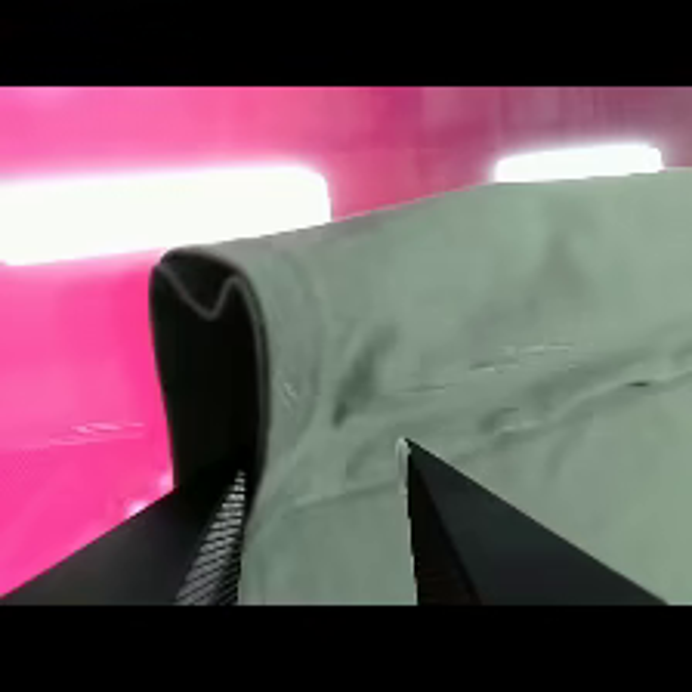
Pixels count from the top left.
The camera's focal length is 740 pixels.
Input: Say whether point column 285, row 149 is located less than 12cm from the camera that shot this. (yes/no)
Output: No.
Input: Please determine how far apart point column 325, row 180 and point column 665, row 112 are. Answer in cm.
Output: Somewhere around 20.8cm.
Input: how far away is point column 458, row 171 from point column 94, row 285
Answer in cm.
Output: approx 15.2cm
Input: Estimate the true distance between point column 285, row 149 and point column 149, row 183. Answer in cm.
Output: About 5.0cm.
Input: What's the depth to point column 149, row 183? Answer in cm.
Output: That's 22.7cm.
Input: Please verify whether the lens is less than 40cm from point column 325, row 180. (yes/no)
Output: Yes.
Input: Looking at this photo, what's the depth of point column 665, row 112? Answer in cm.
Output: 36.7cm.
Input: I wonder if point column 458, row 171 is further away from the camera than point column 288, row 152. (yes/no)
Output: Yes.
